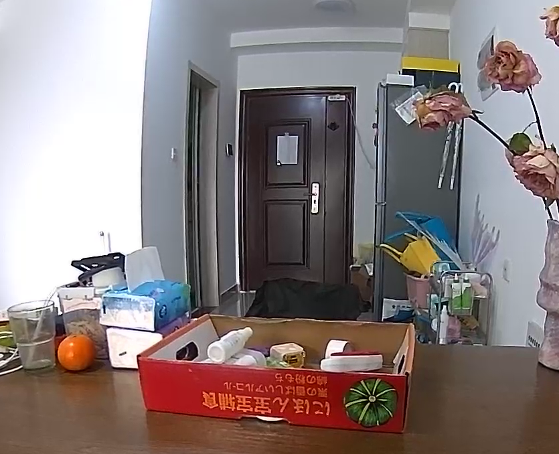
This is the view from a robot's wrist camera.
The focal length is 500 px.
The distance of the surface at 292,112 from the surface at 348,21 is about one hundred ten centimetres.
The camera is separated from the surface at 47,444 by forty-nine centimetres.
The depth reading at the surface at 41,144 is three hundred thirteen centimetres.
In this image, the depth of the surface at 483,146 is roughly two hundred fifty-five centimetres.
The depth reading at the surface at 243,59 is five hundred ten centimetres.
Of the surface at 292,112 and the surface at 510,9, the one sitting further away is the surface at 292,112.
